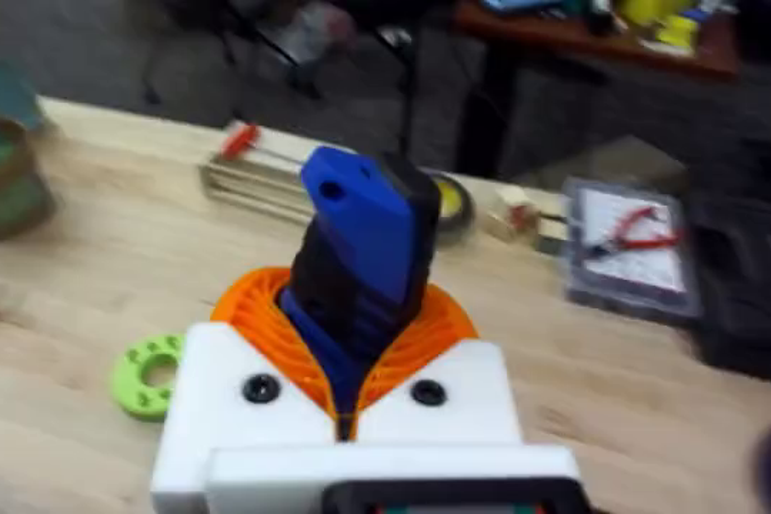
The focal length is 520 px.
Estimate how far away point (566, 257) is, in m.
0.59
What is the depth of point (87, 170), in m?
0.75
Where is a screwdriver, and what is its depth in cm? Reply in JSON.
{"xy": [243, 140], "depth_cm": 69.4}
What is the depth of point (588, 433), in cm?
48.1
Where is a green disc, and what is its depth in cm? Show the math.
Pixel: (144, 399)
Edge pixels: (134, 415), (153, 337)
Apparent span = sqrt((153 - 134)^2 + (415 - 337)^2) = 80 px
Physical span: about 8.0 cm
Distance = focal length * physical span / apparent span = 520 * 8.0 / 80 = 52.0 cm
